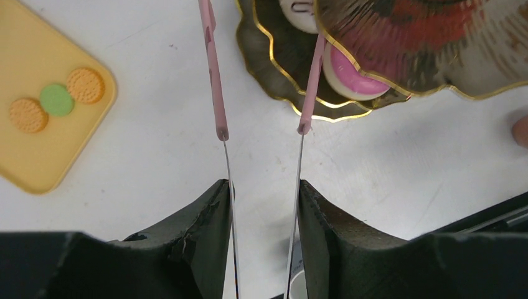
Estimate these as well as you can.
Would moving the gripper 20 cm in its pointing direction leave it still before the yellow tray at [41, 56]?
Answer: Yes.
Whether the yellow tray is to the gripper's right.
Answer: No.
